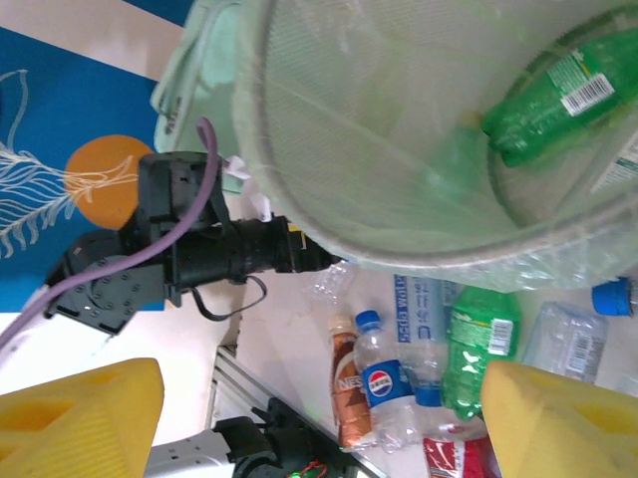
1. Distance of the green bottle near (592, 82) from the lens, in centimetres? Round it.
30
2. Relative move from jaws to the blue label near (386, 382), in centimetres? Round it. Use signs: + is right and up and forward.
7, -26, 24
3. How far vertically does the green bottle near (592, 82) sit from the gripper's forward line, in the gripper's own frame, in centimetres? Round it. Count up as positive.
5
